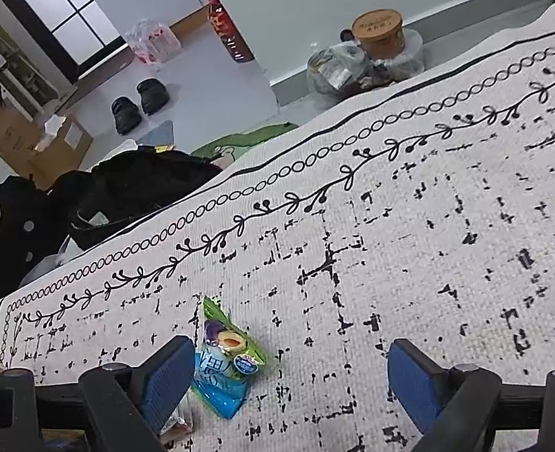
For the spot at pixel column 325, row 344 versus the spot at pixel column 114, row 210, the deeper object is the spot at pixel column 114, row 210.
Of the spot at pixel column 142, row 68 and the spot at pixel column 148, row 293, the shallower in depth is the spot at pixel column 148, row 293.
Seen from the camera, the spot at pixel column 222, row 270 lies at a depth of 31.3 cm.
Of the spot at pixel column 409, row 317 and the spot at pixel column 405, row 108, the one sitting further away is the spot at pixel column 405, row 108.
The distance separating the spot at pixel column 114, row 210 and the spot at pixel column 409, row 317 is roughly 91.1 cm.
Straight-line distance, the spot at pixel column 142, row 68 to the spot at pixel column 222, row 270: 231.8 cm.
